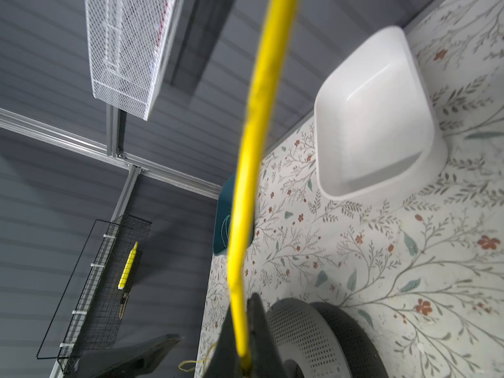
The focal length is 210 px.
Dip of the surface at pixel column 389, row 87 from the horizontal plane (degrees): 3
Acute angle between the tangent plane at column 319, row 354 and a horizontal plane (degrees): 1
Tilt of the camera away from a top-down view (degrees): 64
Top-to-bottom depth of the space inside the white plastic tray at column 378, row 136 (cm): 6
